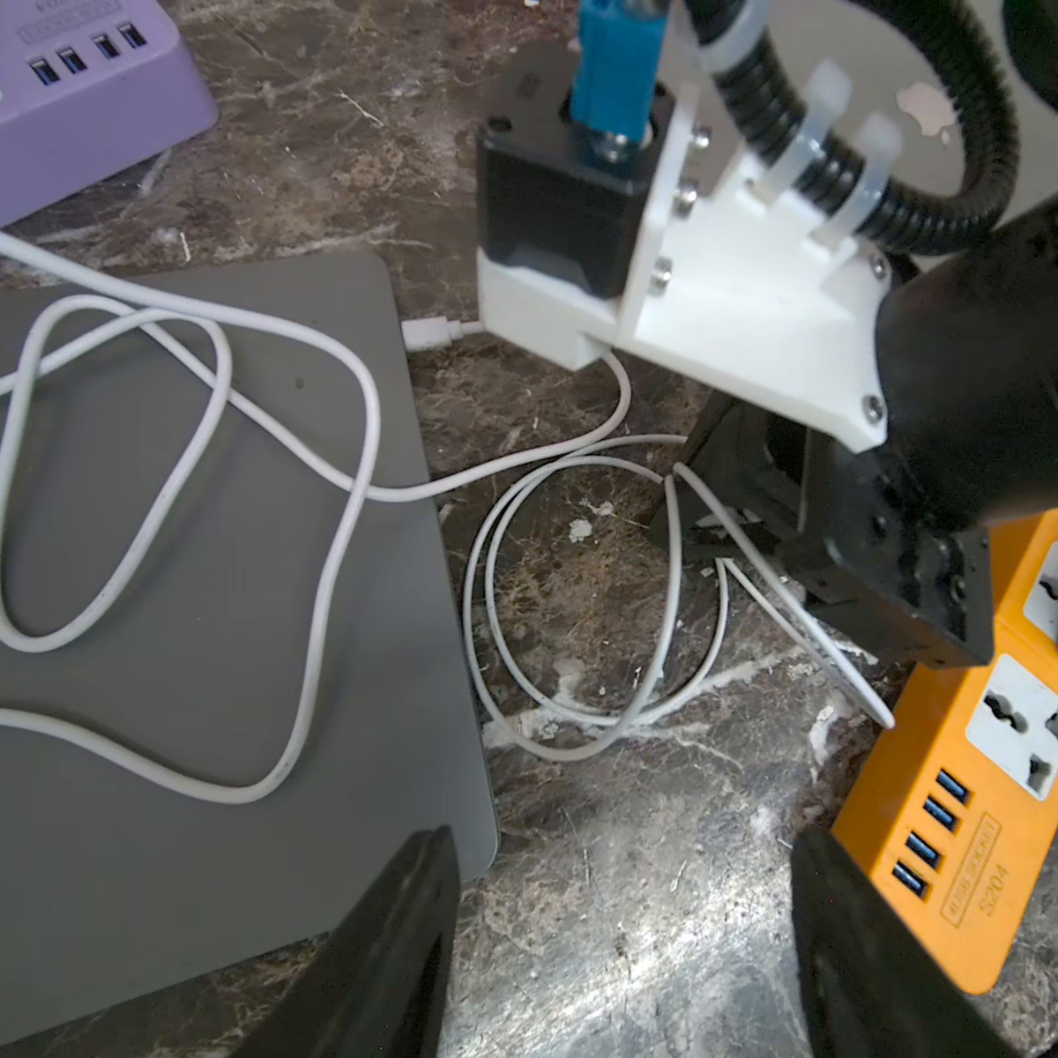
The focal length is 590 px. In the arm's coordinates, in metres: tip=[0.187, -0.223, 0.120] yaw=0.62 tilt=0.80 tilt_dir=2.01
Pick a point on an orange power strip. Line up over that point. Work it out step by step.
Orange power strip: at (962, 791)
Spot straight below the gripper: (556, 794)
Offset right in the image ~ 0.131 m
Offset up in the image ~ 0.001 m
Image right, in the arm's axes = (cos(yaw), sin(yaw)) = (cos(0.62), sin(0.62)) = (0.814, 0.581)
Image up, in the arm's axes = (-sin(yaw), cos(yaw)) = (-0.581, 0.814)
Move = offset right * image right + offset up * image up = 0.131 * (0.814, 0.581) + 0.001 * (-0.581, 0.814) = (0.106, 0.077) m
Goal = tip + move = (0.187, -0.223) + (0.106, 0.077) = (0.293, -0.146) m
Distance to move = sqrt(0.106**2 + 0.077**2) = 0.131 m
Lined up before moving (within 0.02 m)? 0.131 >= 0.02, so no
